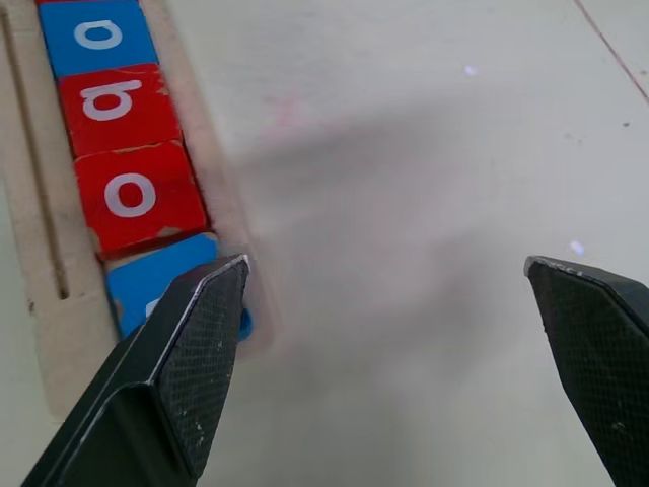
<question>Which is further into the scene, point column 47, row 203 or point column 184, row 423?</question>
<answer>Point column 47, row 203</answer>
<question>Which is further into the scene, point column 366, row 421 or point column 206, row 407?</question>
<answer>Point column 366, row 421</answer>
<question>Which is further into the scene, point column 296, row 67 or point column 85, row 172?</question>
<answer>Point column 296, row 67</answer>
<question>Depth estimate for point column 137, row 88, please.</question>
<answer>0.121 m</answer>
<question>Point column 137, row 88 and point column 47, row 203: distance?</question>
<answer>0.044 m</answer>
